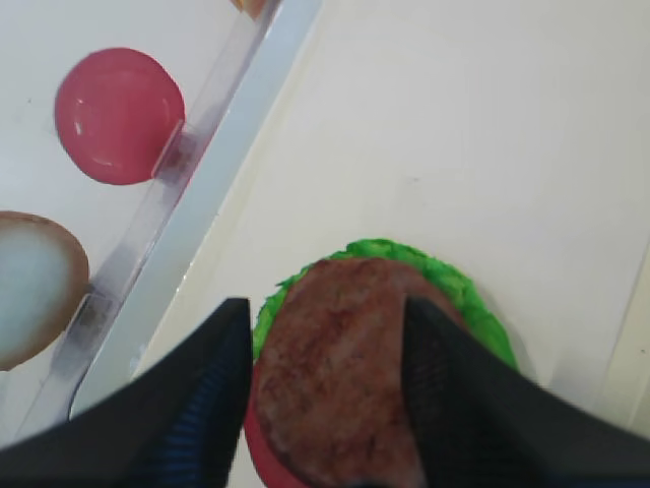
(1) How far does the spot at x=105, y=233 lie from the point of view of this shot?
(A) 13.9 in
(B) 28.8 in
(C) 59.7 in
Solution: (A) 13.9 in
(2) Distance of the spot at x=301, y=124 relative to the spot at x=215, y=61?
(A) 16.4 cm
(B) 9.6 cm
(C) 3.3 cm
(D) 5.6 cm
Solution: (B) 9.6 cm
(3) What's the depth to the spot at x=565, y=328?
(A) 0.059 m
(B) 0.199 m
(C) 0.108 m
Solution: (B) 0.199 m
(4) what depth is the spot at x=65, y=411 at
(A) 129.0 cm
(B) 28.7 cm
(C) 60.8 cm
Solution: (B) 28.7 cm
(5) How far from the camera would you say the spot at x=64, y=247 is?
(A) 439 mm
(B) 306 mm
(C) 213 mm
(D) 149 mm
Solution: (B) 306 mm
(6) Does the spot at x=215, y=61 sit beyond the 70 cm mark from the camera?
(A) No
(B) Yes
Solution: (A) No
